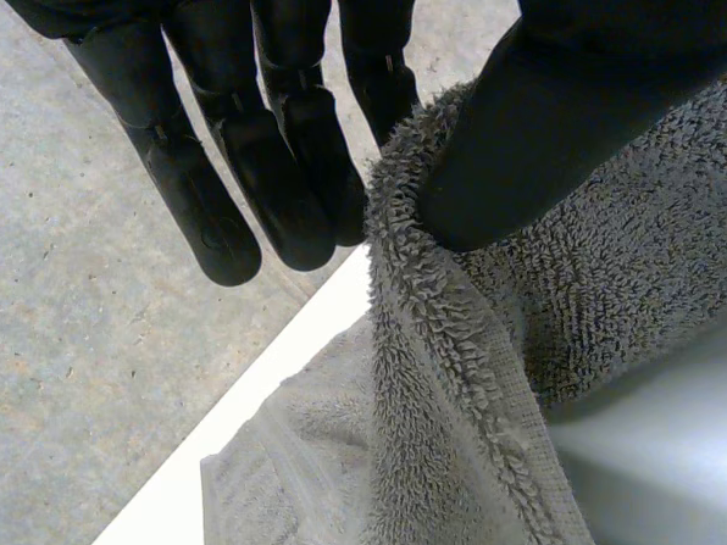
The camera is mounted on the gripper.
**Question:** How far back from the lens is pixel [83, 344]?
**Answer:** 53.5 cm

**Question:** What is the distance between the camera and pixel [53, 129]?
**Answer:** 53.2 cm

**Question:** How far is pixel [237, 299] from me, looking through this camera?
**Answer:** 61.2 cm

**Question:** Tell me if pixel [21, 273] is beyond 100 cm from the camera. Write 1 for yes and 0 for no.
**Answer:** 0

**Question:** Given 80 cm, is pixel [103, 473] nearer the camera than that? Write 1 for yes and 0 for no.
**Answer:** 1

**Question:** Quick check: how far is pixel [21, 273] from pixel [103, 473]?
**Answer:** 24.2 cm

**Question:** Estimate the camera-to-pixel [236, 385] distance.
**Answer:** 59.3 cm

